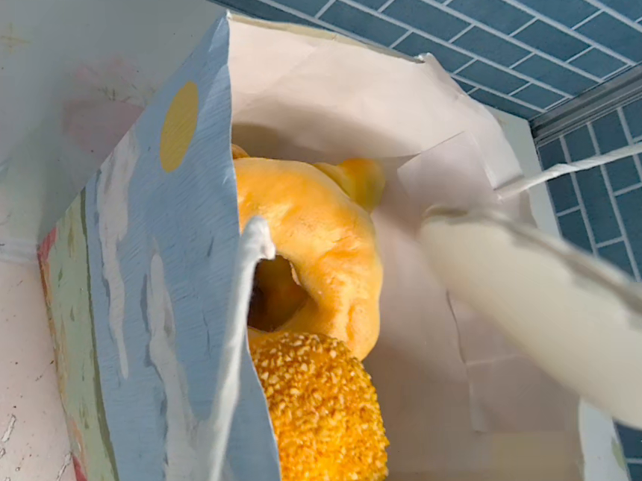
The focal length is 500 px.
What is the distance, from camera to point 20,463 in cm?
30.2

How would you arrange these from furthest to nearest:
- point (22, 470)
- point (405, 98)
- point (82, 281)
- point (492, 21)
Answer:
1. point (492, 21)
2. point (22, 470)
3. point (82, 281)
4. point (405, 98)

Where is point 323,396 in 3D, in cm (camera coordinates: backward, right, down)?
(-18.9, -0.2, 5.3)

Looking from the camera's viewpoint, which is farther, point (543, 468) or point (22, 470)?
point (22, 470)

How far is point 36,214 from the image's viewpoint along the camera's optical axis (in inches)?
13.81

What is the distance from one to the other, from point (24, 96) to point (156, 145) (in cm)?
27.9

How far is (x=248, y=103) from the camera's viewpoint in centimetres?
21.1

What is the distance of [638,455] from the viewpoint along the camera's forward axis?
32.88 inches

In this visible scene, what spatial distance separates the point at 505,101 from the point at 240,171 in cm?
78.3

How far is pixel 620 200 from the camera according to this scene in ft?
2.902

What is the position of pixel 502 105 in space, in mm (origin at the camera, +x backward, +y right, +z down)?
(-910, 273, -204)

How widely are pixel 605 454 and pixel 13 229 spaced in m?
0.779

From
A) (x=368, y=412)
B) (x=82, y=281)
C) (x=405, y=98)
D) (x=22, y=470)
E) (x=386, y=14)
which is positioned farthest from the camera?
(x=386, y=14)

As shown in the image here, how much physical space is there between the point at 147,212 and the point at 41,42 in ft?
1.039

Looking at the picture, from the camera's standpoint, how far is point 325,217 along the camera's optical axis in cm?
20.9

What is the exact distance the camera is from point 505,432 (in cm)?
23.4

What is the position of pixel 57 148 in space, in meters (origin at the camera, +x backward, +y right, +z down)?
(-0.376, -0.218, -0.071)

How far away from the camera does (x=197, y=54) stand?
0.161 m

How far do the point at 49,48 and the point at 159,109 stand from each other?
0.301 metres

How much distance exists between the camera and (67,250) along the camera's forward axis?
11.00 inches

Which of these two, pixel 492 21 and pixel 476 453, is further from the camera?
pixel 492 21

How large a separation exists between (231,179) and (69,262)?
0.186 metres

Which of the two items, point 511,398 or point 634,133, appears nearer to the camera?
point 511,398
